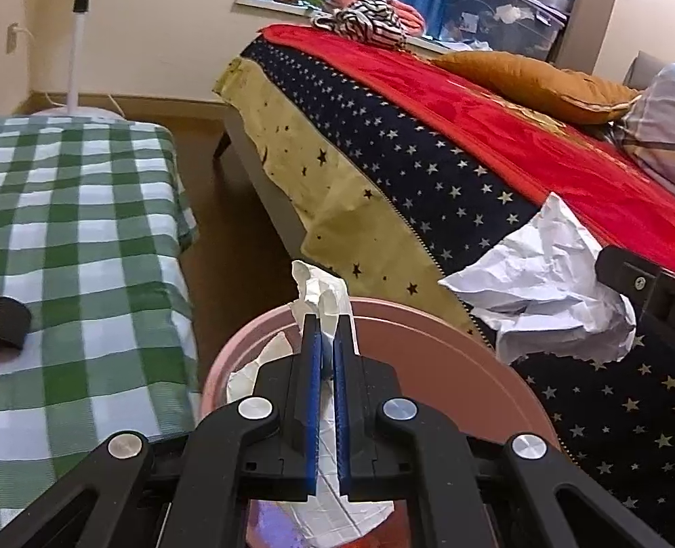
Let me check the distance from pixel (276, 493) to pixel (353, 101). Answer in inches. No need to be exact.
~21 in
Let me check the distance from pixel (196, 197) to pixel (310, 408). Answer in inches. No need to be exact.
~43 in
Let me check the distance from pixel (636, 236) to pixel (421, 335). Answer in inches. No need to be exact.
~8 in
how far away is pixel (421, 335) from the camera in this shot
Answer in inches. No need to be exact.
~14 in
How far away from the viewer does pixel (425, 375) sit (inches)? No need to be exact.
~14 in
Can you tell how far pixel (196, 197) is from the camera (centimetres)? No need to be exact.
~108 cm
